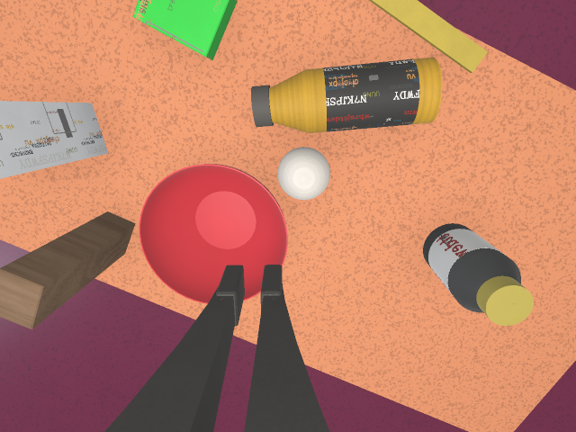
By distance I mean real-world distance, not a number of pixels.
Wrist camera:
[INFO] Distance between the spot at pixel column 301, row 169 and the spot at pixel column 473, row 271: 5.6 inches
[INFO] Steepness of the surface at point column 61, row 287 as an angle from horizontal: 90 degrees
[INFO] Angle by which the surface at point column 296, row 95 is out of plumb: 65 degrees
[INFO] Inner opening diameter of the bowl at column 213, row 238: 4.5 inches
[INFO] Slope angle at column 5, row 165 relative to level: 90 degrees
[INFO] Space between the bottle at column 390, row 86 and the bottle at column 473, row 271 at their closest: 3.7 inches
